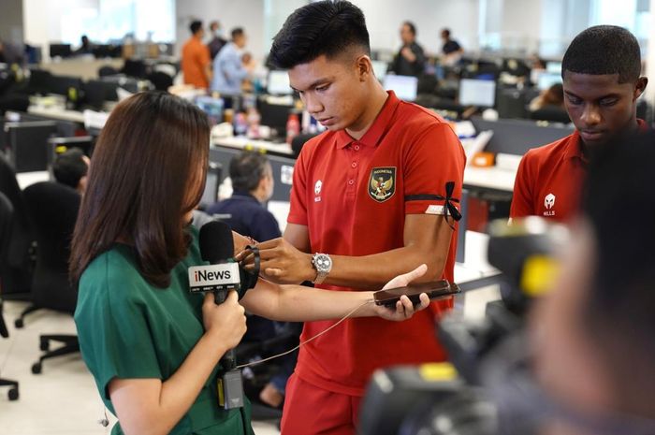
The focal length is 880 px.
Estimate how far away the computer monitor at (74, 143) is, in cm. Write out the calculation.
Opposite edges: (47, 150), (95, 142)
True size: about 33.1 cm
Size in pixels = sqrt((95 - 47)^2 + (150 - 142)^2) = 49 px
Distance = focal length * true size / size in pixels = 880 * 33.1 / 49 = 594.4 cm
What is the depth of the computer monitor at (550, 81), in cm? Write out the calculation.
Opposite edges: (537, 81), (561, 81)
True size: about 31.6 cm
Size in pixels = 561 - 537 = 24 px
Distance = focal length * true size / size in pixels = 880 * 31.6 / 24 = 1158.7 cm
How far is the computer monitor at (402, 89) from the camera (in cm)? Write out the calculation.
Opposite edges: (383, 85), (417, 85)
True size: about 36.5 cm
Size in pixels = 417 - 383 = 34 px
Distance = focal length * true size / size in pixels = 880 * 36.5 / 34 = 944.7 cm
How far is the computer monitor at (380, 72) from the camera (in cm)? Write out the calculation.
Opposite edges: (379, 60), (379, 81)
True size: about 25.7 cm
Size in pixels = 81 - 60 = 21 px
Distance = focal length * true size / size in pixels = 880 * 25.7 / 21 = 1077.0 cm
